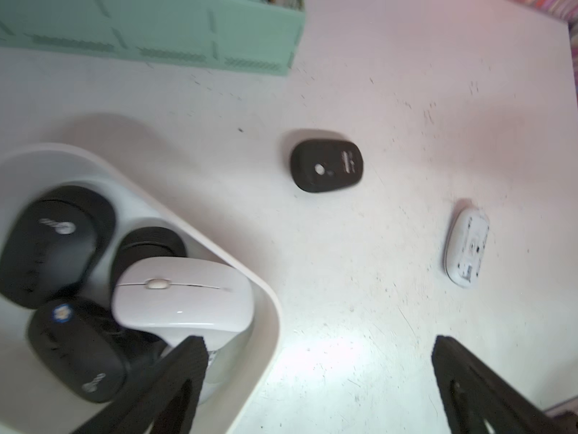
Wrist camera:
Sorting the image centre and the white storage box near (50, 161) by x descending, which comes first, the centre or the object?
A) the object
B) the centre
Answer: B)
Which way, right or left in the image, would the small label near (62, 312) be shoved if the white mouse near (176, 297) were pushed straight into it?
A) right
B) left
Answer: B)
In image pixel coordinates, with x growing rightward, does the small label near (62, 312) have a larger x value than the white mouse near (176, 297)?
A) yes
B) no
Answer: B)
